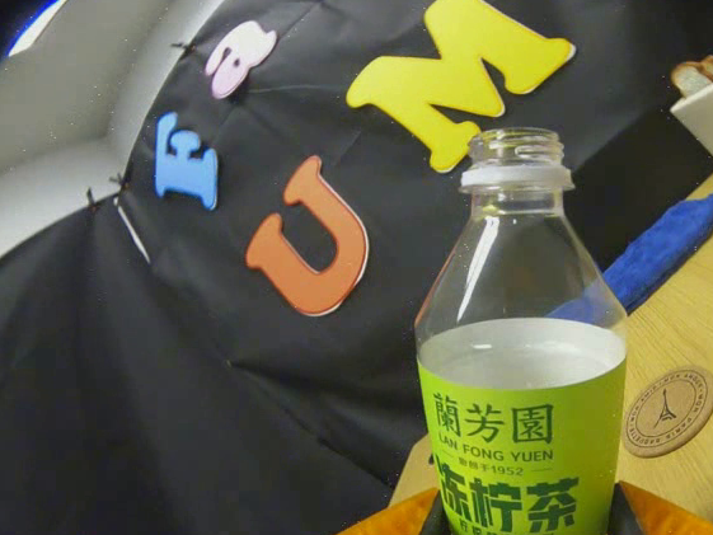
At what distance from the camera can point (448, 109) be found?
25.13 inches

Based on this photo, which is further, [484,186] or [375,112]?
[375,112]

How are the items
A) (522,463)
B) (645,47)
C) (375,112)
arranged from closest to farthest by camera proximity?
1. (522,463)
2. (645,47)
3. (375,112)

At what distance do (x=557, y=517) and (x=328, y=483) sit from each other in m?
0.879

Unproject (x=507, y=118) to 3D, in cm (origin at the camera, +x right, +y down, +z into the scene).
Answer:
(21.8, -28.2, 59.1)

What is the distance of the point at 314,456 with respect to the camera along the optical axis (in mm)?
863

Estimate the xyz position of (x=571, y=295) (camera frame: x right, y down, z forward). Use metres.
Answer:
(0.051, 0.007, 0.088)

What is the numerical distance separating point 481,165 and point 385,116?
666 mm

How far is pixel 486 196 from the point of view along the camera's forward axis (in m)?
0.104

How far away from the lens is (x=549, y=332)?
0.085m

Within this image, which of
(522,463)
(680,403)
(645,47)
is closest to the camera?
(522,463)

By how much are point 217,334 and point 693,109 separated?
1.078m

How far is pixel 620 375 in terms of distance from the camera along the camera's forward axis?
8.4 cm

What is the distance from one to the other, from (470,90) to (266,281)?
0.593m

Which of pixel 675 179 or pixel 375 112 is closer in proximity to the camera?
pixel 675 179

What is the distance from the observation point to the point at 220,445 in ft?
2.683

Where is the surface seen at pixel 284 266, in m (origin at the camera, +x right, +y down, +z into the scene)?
(-0.158, -0.007, 0.869)

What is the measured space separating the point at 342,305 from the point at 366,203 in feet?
0.752

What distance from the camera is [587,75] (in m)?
0.519

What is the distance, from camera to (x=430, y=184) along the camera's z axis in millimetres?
694

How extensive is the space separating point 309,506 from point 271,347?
1.335 feet

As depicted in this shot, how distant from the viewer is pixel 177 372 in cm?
92.3

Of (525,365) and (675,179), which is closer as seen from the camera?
(525,365)
